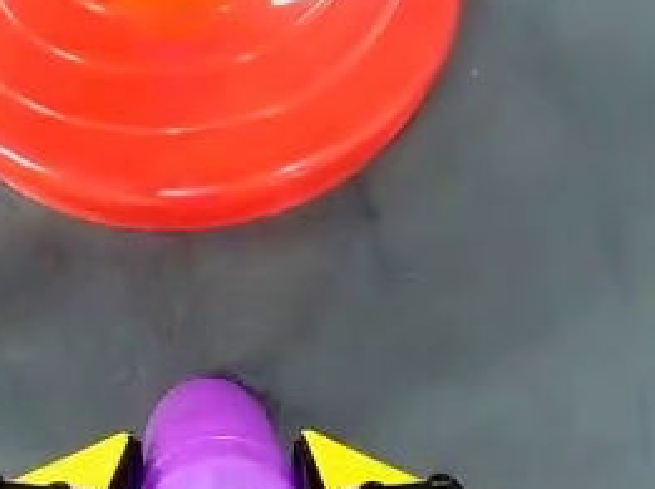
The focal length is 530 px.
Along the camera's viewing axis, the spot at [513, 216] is 15 centimetres out.
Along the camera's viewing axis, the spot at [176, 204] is 12 centimetres out.
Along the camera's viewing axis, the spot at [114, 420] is 13 centimetres out.
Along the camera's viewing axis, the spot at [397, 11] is 13 centimetres out.
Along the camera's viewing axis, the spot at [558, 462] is 15 centimetres out.
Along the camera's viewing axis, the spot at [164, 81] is 12 centimetres out.
